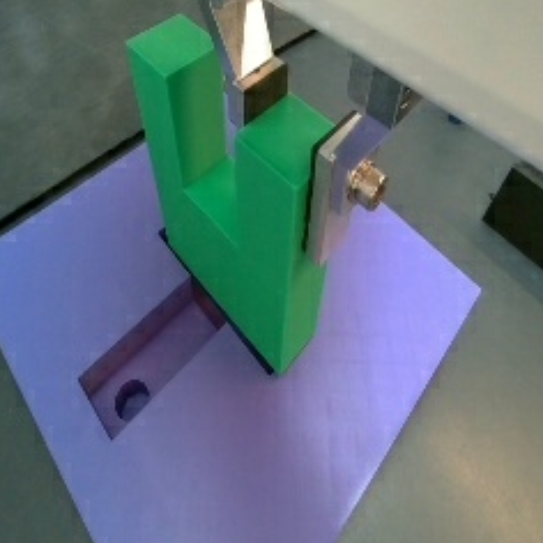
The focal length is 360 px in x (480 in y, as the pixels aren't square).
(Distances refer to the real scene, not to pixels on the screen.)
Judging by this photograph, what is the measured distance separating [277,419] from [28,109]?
28.4 cm

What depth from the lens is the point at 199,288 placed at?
0.23m

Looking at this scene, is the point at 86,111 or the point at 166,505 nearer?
the point at 166,505

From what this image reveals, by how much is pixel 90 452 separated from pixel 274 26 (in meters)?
0.40

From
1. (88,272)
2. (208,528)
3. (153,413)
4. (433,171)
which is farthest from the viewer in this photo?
(433,171)

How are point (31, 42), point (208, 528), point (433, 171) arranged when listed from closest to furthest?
point (208, 528)
point (31, 42)
point (433, 171)

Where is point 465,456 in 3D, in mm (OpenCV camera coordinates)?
(129, 92, 236)

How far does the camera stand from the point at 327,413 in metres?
0.19

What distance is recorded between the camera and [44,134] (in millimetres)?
305

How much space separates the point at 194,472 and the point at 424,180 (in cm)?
30.1

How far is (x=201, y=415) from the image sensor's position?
182 millimetres

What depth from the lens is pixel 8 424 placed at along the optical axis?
22.3 centimetres

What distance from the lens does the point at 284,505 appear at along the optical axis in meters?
0.17

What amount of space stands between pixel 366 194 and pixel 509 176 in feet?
0.86

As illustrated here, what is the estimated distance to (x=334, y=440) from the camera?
181 mm

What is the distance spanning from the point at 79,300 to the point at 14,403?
0.08m

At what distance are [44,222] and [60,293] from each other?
0.156 ft

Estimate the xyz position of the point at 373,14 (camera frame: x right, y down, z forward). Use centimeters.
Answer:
(1.9, -3.6, 6.9)

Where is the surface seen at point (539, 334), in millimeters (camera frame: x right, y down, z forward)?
(213, 38, 285)

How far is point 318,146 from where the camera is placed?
0.11 metres

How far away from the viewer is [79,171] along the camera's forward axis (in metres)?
0.33

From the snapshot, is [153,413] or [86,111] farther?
[86,111]

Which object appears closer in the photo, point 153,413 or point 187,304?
point 153,413
